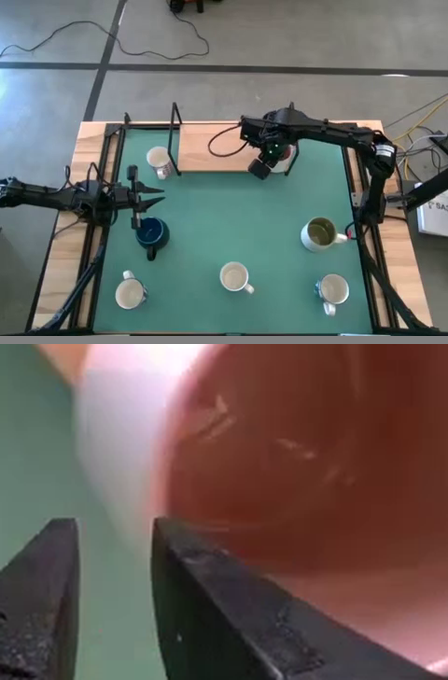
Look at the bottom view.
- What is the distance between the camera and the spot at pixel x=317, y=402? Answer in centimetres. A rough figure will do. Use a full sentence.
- The range from the camera to the spot at pixel x=317, y=402 is 22cm.
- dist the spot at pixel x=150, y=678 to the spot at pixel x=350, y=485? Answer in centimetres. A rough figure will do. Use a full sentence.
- A string stretched from the spot at pixel x=150, y=678 to the spot at pixel x=350, y=485 would measure 15cm.
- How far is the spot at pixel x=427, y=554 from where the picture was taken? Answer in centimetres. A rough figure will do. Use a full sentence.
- The spot at pixel x=427, y=554 sits 19cm from the camera.
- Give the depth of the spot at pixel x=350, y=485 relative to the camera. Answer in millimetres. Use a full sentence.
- The camera is separated from the spot at pixel x=350, y=485 by 213mm.
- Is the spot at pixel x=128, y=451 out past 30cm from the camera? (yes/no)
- No.
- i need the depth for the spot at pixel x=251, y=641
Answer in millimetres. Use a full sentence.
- The distance between the lens and the spot at pixel x=251, y=641 is 71mm.
